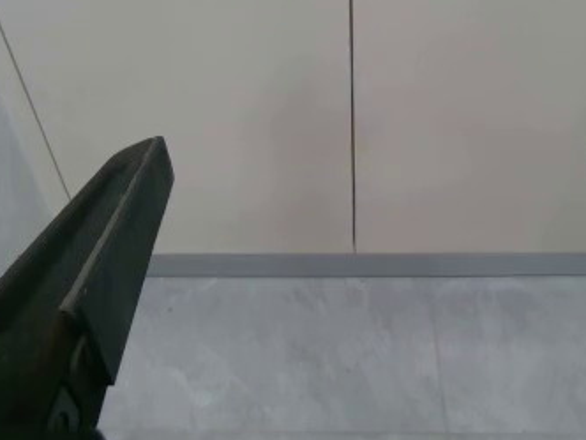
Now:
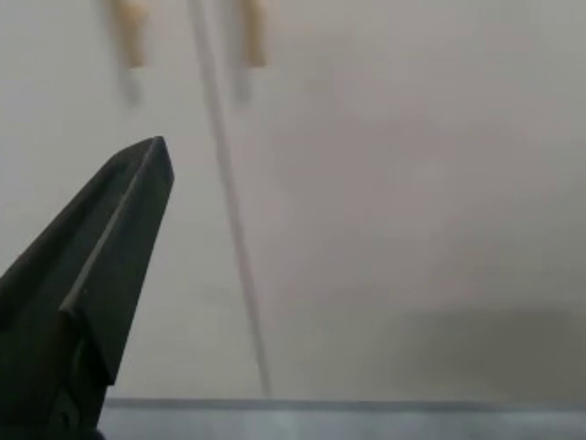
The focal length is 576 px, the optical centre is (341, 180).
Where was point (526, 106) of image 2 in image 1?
out of view
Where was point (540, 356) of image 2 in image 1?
[568, 205]
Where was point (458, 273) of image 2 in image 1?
[511, 127]
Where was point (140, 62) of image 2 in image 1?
out of view
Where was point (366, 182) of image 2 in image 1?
[453, 49]
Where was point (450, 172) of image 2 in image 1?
[513, 40]
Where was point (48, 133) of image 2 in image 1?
[236, 8]
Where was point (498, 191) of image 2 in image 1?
[544, 56]
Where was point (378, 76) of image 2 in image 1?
out of view
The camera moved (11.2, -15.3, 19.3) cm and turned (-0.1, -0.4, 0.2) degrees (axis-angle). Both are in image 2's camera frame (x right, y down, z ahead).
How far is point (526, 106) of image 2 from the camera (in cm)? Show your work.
Same point in image 1: out of view, so can't triangulate
Estimated depth ≈ 40.7 cm
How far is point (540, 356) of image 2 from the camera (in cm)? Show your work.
Same point in image 1: (568, 205)
Lens distortion: small
With the camera's turn undone = (568, 205) rotated by (0.1, 0.4, -0.2) degrees = (573, 203)
Shift in y = 203 - 356 = -153 px
Pixels from centre = 203 - 180 = 23 px
Depth = (focal length × move down - pixels from centre × move ahead) / shift = (576 × (-15.3) - 23 × 19.3) / (-153) = (-8812.8 - 443.9) / (-153) = -9256.7 / (-153) = 60.5 cm
